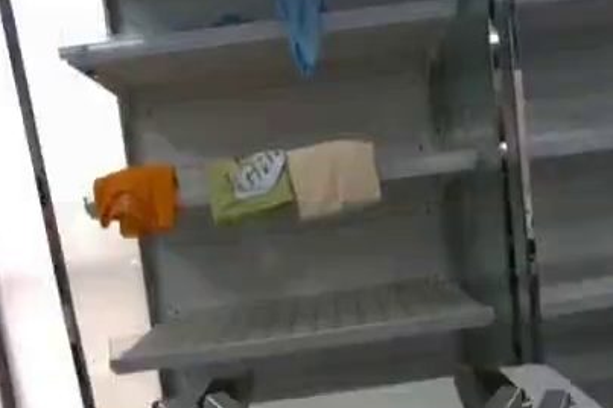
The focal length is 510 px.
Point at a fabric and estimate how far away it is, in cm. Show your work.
Pixel: (333, 174)
Endpoints: (293, 186), (376, 169)
Size in the image = sqrt((376 - 293)^2 + (186 - 169)^2) = 85 px
Physical size: about 19.1 cm
Distance = focal length * physical size / size in the image = 510 * 19.1 / 85 = 114.6 cm
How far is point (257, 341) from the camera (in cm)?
118.0
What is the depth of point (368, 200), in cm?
113.7
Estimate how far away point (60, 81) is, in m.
1.66
